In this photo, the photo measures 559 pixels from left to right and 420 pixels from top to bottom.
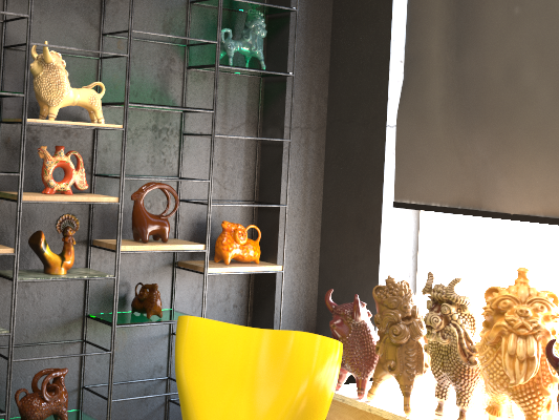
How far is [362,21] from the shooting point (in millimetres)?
4860

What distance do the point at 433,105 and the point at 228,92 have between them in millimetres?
1063

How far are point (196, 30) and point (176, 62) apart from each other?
0.68 ft

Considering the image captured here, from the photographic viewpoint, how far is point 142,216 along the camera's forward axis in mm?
4350

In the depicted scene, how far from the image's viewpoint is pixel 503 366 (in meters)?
3.36

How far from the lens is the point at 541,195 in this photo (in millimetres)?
4069

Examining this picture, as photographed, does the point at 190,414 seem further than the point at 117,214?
No

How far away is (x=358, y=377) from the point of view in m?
4.01

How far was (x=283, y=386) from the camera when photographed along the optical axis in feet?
11.2

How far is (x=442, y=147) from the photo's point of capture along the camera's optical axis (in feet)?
14.6

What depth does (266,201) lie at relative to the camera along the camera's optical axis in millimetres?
4979

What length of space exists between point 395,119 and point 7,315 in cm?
214

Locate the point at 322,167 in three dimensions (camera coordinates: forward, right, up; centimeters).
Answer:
(507, 23, 23)

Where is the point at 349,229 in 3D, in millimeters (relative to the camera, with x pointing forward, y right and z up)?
(4931, 361, -97)

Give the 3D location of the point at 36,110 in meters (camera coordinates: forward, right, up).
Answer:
(4.14, -1.11, 0.45)

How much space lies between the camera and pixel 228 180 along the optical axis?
16.0 ft

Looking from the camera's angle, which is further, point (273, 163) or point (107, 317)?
point (273, 163)

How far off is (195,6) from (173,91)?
0.46 metres

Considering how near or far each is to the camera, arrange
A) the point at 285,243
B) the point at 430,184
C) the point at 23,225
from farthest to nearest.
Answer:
the point at 285,243
the point at 430,184
the point at 23,225

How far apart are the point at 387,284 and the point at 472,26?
4.23ft

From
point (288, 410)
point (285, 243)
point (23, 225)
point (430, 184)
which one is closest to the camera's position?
point (288, 410)

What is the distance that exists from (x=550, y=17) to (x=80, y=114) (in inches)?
83.8

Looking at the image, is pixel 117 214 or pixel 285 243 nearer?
pixel 117 214
